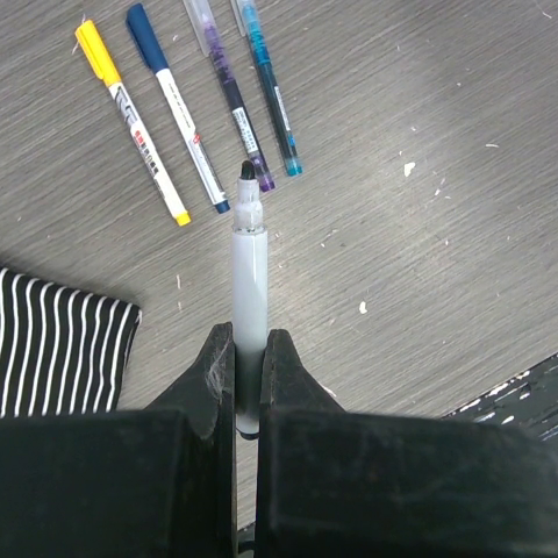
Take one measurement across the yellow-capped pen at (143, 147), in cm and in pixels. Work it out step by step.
True size: about 13.9 cm
Opposite edges: (82, 24), (182, 225)
Size in the image = sqrt((182 - 82)^2 + (225 - 24)^2) = 225 px
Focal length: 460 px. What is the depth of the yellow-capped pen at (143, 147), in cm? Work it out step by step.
Distance = focal length * true size / size in the image = 460 * 13.9 / 225 = 28.4 cm
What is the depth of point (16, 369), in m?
0.316
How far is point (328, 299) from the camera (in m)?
0.339
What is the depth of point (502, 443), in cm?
3.4
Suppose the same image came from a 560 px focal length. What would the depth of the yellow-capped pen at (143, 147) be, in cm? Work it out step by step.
Distance = focal length * true size / size in the image = 560 * 13.9 / 225 = 34.6 cm
